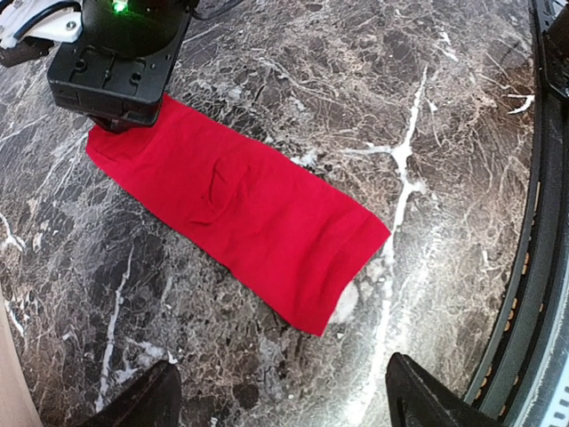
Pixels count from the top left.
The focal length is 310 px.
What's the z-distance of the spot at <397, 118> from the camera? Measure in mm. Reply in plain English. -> From the lens, the spot at <397, 118> is about 210 mm away.
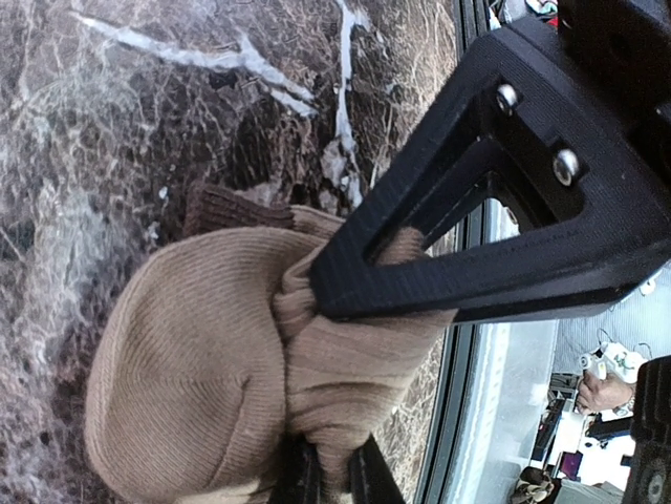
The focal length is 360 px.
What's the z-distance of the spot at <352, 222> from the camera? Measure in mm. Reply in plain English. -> From the lens, the spot at <352, 222> is about 84 mm away.
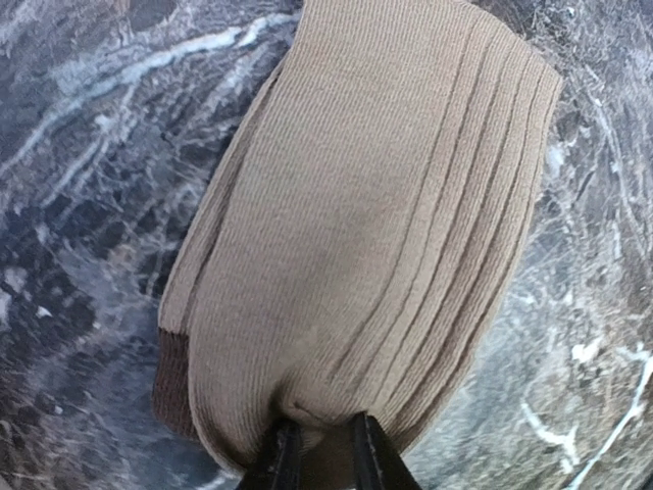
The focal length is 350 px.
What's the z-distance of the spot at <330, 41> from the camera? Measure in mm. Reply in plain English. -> From the lens, the spot at <330, 41> is about 86 mm away.
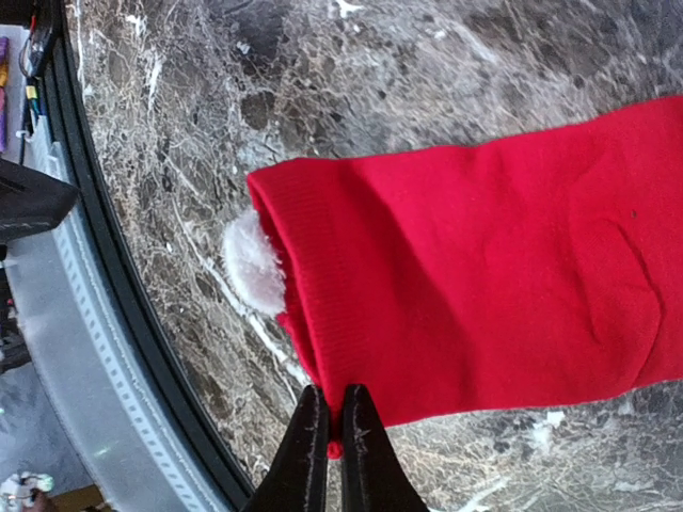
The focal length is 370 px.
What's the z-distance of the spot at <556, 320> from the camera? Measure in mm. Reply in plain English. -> From the lens, the spot at <556, 320> is about 87 mm away.
